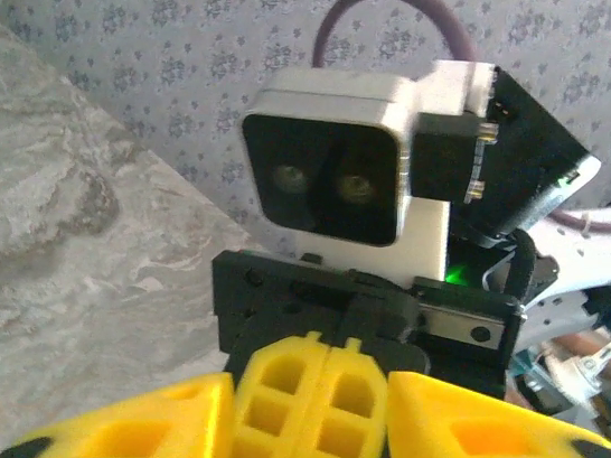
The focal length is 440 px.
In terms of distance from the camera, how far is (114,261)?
500mm

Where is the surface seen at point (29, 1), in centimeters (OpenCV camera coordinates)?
(-43.7, -36.0, 68.8)

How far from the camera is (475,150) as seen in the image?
0.103 metres

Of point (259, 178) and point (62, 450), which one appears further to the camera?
point (259, 178)

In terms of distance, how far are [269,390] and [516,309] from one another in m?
0.080

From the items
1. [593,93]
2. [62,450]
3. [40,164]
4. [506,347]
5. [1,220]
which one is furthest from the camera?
[593,93]

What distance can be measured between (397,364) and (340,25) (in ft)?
1.999

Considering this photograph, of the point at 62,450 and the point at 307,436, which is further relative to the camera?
the point at 307,436

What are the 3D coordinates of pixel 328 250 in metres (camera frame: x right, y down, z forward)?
(0.008, 0.008, 0.160)

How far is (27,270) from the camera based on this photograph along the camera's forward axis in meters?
0.420

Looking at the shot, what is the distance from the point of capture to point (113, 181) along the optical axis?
22.96 inches

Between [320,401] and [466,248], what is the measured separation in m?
0.155

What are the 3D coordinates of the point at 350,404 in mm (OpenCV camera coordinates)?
(12, 46, 114)

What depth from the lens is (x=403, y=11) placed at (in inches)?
23.90

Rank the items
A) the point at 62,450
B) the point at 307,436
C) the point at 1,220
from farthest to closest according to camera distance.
the point at 1,220 → the point at 307,436 → the point at 62,450

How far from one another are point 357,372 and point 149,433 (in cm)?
5.7

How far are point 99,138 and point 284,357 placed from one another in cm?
60.5

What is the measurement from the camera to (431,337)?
0.145m

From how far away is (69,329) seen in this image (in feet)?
1.347

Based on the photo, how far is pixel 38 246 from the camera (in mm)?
445

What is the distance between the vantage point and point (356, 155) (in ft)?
0.341

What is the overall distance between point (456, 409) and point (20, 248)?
0.473 m

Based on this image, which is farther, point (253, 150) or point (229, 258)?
point (229, 258)
